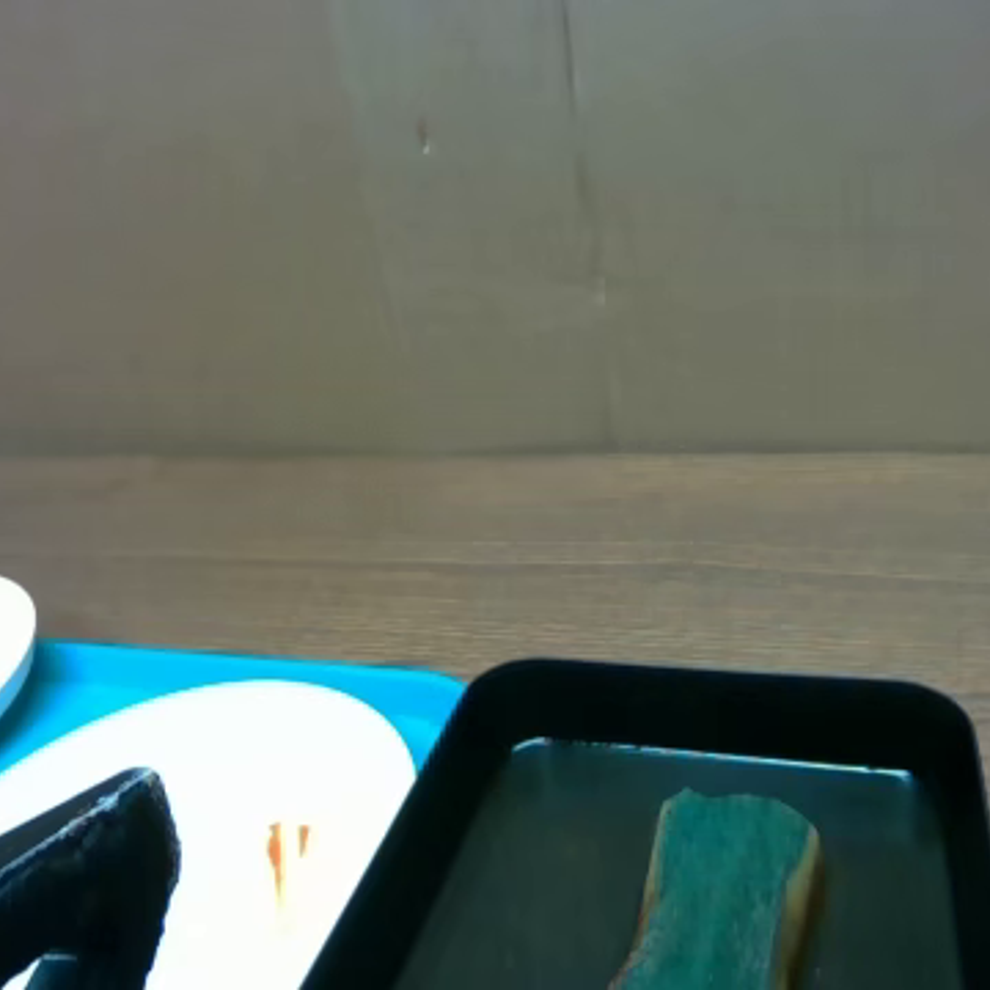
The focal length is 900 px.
Q: To slide the tray at [94, 677] away from the centre of the photo, which side of it should you push on, right or left?
A: Right.
Q: If this image were displayed mirrored, would the green sponge show up on the right or left half?
A: Left.
